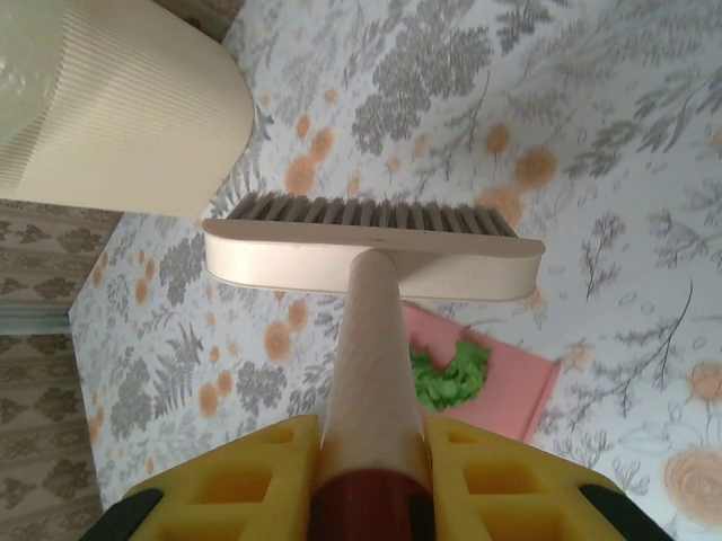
Pixel (350, 330) and the brush near (372, 254) are sixty-one millimetres apart.
The camera sees the brush near (372, 254) at a depth of one hundred eighty-one millimetres.
The camera depth at pixel (575, 193) is two hundred eighty-eight millimetres.
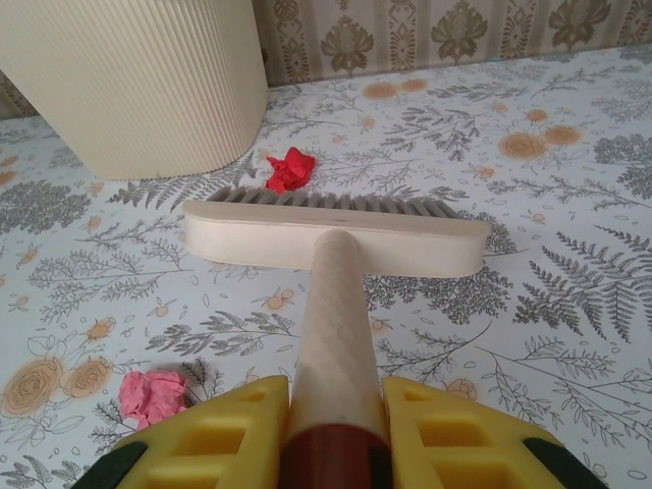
The red paper scrap near (291, 169) and the brush near (336, 239) are two hundred ten millimetres apart.
The camera sees the brush near (336, 239) at a depth of one hundred seventy-five millimetres.
The camera depth at the red paper scrap near (291, 169) is three hundred seventy millimetres.
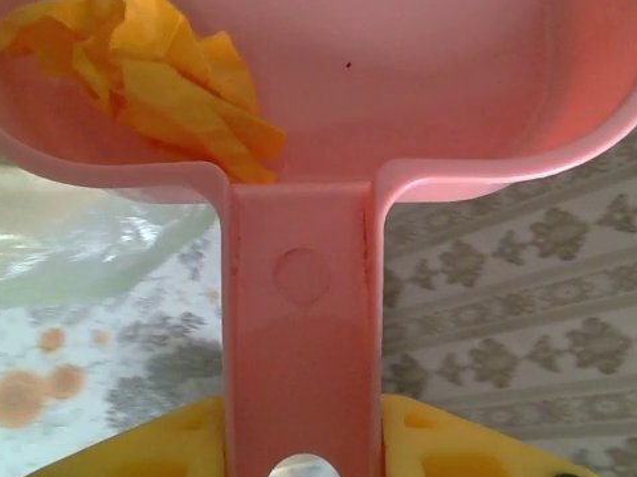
Pixel (360, 114) and the pink dustpan near (421, 61) are nineteen millimetres apart.
The camera sees pixel (477, 19) at a depth of one hundred twenty-one millimetres.
The camera depth at the pink dustpan near (421, 61) is one hundred twenty millimetres.
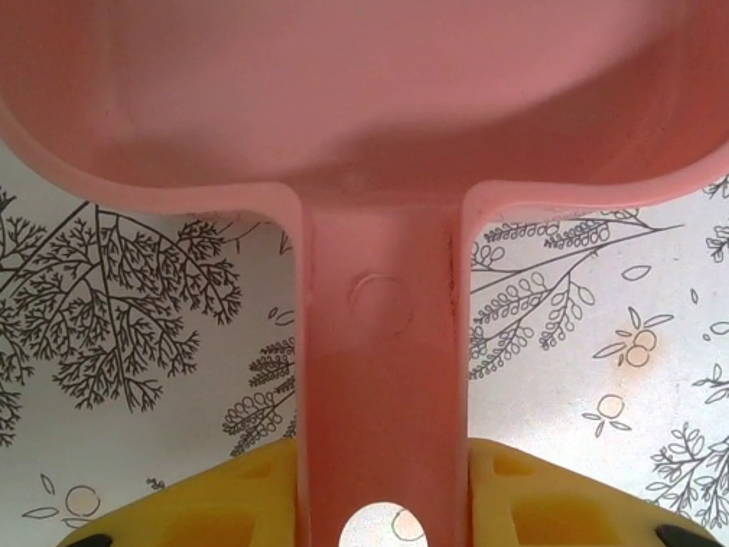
Pixel (630, 111) and the pink dustpan near (381, 48) are fifty-three millimetres apart.
The camera sees pixel (149, 465) at a depth of one hundred twenty-six millimetres.
The camera depth at the pink dustpan near (381, 48) is one hundred seventeen millimetres.
